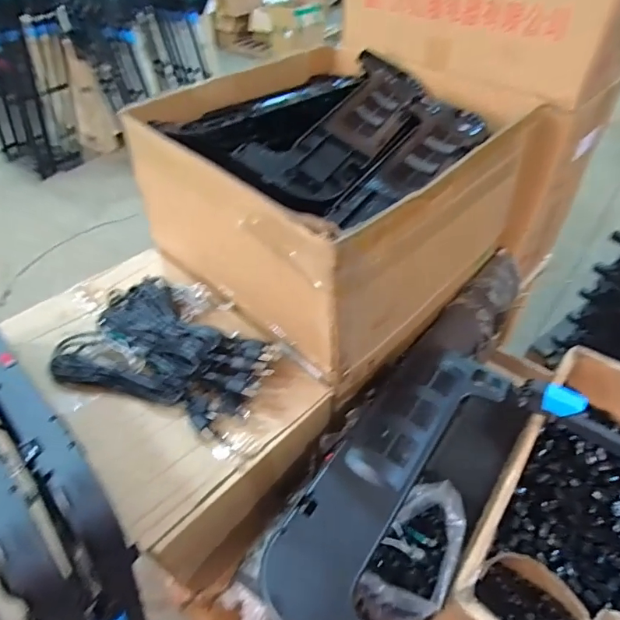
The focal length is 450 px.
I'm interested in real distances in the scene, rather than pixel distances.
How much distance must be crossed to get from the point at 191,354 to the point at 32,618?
0.366 metres

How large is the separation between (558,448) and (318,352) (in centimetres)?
49.3

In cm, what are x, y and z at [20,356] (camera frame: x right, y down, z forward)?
(-47.2, 7.6, 73.1)

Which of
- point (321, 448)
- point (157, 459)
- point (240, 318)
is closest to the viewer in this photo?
point (157, 459)

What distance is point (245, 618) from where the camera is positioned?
58.0cm

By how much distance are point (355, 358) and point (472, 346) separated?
0.291 meters

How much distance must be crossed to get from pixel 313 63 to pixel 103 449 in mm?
934

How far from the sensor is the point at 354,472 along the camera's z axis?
2.058 feet

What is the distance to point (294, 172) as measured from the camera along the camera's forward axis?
0.701 metres

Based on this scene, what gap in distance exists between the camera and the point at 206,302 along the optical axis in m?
0.840

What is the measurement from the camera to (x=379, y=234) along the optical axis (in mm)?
579

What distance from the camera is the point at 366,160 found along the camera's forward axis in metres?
0.755

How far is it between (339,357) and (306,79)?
724mm

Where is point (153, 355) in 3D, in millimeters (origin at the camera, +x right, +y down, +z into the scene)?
(-255, 74, 730)

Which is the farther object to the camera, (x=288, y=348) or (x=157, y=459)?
(x=288, y=348)

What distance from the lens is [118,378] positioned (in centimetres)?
73.9

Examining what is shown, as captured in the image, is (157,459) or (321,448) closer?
(157,459)

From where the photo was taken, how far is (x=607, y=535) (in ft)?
2.413

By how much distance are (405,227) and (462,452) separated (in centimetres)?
56.9

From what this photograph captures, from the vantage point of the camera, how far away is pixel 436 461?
96.2cm

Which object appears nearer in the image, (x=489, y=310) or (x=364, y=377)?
(x=364, y=377)

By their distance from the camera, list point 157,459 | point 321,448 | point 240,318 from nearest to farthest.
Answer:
point 157,459
point 321,448
point 240,318

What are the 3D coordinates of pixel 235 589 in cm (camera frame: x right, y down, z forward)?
(-9.8, 36.7, 58.9)
